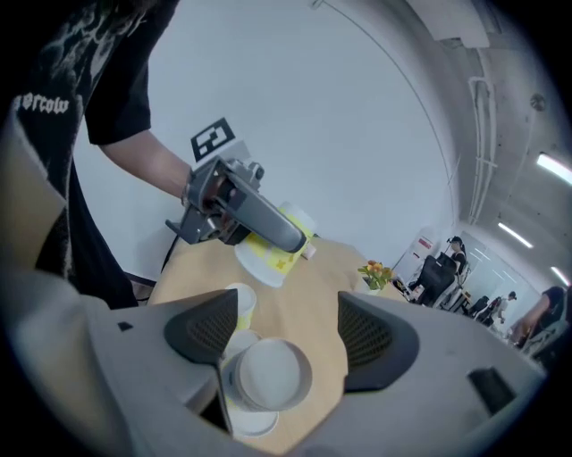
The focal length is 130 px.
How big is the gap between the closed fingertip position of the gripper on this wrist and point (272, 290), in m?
0.253

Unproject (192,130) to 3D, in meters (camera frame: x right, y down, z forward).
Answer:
(-0.402, -0.403, 0.436)

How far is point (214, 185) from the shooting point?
130 mm

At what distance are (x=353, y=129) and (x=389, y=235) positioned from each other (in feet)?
3.592

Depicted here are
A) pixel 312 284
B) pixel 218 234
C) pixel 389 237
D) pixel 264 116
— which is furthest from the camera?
pixel 389 237

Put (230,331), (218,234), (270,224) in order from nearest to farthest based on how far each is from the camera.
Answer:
(230,331) < (270,224) < (218,234)

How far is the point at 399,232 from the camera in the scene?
1.241 m

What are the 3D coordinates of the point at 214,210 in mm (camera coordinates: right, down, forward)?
(-87, -17, 150)

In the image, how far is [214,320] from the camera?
0.202 feet

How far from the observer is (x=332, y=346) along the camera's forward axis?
0.231 meters

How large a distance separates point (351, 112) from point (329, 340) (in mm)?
975

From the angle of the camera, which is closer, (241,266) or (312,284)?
(241,266)

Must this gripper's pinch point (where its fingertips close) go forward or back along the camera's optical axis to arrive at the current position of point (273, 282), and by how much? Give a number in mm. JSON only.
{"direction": "forward", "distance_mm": 31}

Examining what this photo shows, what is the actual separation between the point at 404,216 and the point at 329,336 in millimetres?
1479

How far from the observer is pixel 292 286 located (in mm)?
369

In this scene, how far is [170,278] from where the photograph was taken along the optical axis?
22.4cm

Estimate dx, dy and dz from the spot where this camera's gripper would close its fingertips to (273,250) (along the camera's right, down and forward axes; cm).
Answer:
(-0.6, -2.7, 2.7)

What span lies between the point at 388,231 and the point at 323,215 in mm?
853

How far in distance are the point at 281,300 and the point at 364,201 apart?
2.863ft

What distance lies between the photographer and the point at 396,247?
1.382 metres

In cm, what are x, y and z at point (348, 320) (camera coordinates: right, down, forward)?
(3.9, 6.1, 6.9)

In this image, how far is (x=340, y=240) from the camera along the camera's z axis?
3.214 feet

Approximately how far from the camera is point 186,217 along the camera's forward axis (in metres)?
0.146

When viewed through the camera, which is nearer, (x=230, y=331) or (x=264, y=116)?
(x=230, y=331)

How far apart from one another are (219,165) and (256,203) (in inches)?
2.37

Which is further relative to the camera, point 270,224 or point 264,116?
point 264,116

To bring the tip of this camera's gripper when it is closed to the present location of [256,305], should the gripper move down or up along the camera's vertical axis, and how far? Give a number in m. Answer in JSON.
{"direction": "down", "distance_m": 0.129}
